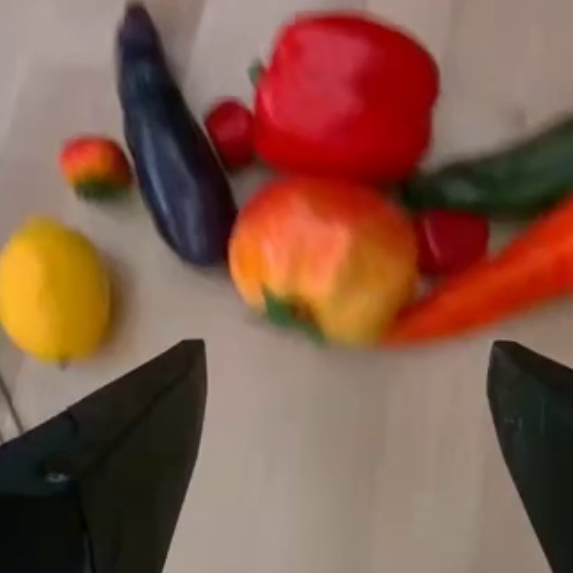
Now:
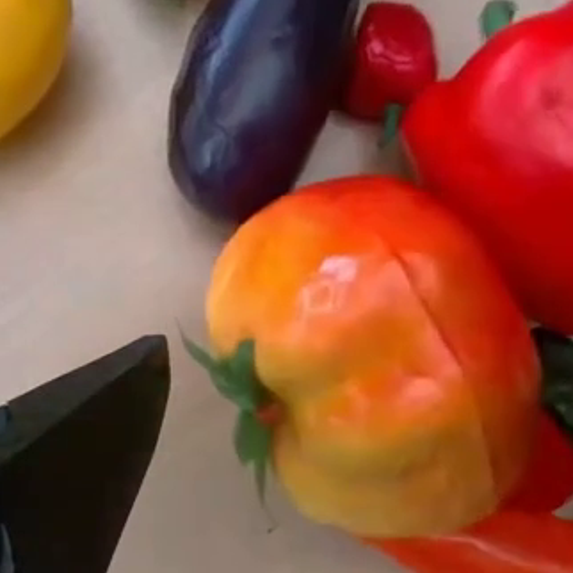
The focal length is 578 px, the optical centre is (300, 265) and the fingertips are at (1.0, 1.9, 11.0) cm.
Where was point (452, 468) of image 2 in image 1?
[373, 261]
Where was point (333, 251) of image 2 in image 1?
[262, 230]
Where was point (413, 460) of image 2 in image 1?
[353, 272]
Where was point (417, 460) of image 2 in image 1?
[355, 271]
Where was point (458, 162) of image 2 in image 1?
[288, 149]
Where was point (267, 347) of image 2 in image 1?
[273, 284]
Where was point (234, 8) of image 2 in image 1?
[148, 170]
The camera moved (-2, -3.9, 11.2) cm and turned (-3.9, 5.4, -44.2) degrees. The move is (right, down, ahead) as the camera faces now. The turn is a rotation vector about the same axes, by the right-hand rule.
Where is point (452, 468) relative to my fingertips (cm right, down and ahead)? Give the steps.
Same point in image 1: (373, 261)
Lens distortion: small
With the camera's turn undone = (373, 261) rotated by (3.9, -5.4, 44.2) degrees = (320, 257)
Parallax in y = 257 - 468 = -211 px
Pixels from centre = 257 - 265 = -8 px
Depth = (focal length * move down - pixels from centre * move ahead) / parallax = (578 * (-3.9) - (-8) * 11.2) / (-211) = (-2254.2 - (-89.6)) / (-211) = -2164.6 / (-211) = 10.3 cm
Right of the camera = (x - centre x) * depth / focal length = (452 - 300) * 10.3 / 578 = 2.7 cm
Down from the camera = (y - centre y) * depth / focal length = (468 - 265) * 10.3 / 578 = 3.6 cm
From the fingertips = (right, down, depth) - fingertips = (2.7, 3.6, 10.3) - (1.0, 1.9, 11.0) = (1.7, 1.7, -0.7) cm
Between the fingers? maybe
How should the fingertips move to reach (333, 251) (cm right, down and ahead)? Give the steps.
Same point in image 1: (262, 230)
Lens distortion: small
With the camera's turn undone = (262, 230) rotated by (3.9, -5.4, 44.2) degrees = (262, 157)
Parallax in y = 157 - 251 = -94 px
Pixels from centre = 157 - 265 = -108 px
Depth = (focal length * move down - pixels from centre * move ahead) / parallax = (578 * (-3.9) - (-108) * 11.2) / (-94) = (-2254.2 - (-1209.6)) / (-94) = -1044.6 / (-94) = 11.1 cm
Right of the camera = (x - centre x) * depth / focal length = (333 - 300) * 11.1 / 578 = 0.6 cm
Down from the camera = (y - centre y) * depth / focal length = (251 - 265) * 11.1 / 578 = -0.3 cm
From the fingertips = (right, down, depth) - fingertips = (0.6, -0.3, 11.1) - (1.0, 1.9, 11.0) = (-0.4, -2.2, 0.1) cm
Between the fingers? no
